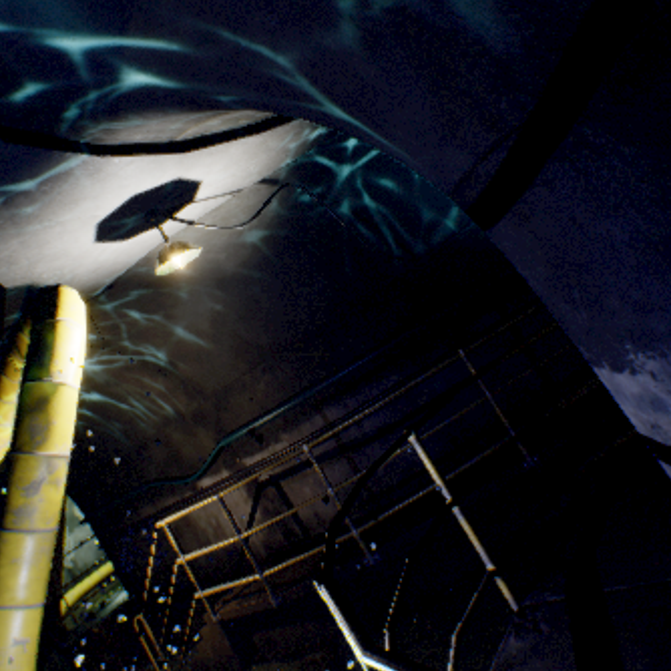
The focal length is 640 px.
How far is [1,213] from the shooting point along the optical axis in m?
3.94

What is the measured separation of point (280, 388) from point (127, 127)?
492 centimetres

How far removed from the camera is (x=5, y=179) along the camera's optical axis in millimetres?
3584

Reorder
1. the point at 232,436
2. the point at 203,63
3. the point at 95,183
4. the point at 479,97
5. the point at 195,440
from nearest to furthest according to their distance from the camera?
the point at 479,97 → the point at 203,63 → the point at 95,183 → the point at 232,436 → the point at 195,440

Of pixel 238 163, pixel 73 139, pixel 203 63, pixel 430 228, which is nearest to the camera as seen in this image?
pixel 203 63

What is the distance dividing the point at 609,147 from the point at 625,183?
0.13 meters

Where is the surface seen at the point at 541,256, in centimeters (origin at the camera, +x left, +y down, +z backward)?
(-80, -33, -253)

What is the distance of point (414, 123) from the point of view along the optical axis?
246cm

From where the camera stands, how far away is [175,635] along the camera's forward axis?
11023 millimetres

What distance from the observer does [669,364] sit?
2.29m

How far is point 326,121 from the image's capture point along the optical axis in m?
3.11

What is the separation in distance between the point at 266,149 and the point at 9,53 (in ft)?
10.2

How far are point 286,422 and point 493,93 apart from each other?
22.1 ft

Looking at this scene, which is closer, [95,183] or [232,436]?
[95,183]

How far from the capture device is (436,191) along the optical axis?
7723 millimetres

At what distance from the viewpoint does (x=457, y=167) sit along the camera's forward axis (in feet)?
8.32

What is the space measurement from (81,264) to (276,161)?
2.05 metres

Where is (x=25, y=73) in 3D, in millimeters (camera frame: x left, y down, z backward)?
(1456, -1232, -2813)

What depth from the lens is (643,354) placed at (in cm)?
237

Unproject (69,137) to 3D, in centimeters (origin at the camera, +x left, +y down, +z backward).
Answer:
(163, -122, -373)

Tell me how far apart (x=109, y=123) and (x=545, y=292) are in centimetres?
268

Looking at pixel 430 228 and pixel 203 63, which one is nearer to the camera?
pixel 203 63

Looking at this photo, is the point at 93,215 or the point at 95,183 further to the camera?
the point at 93,215
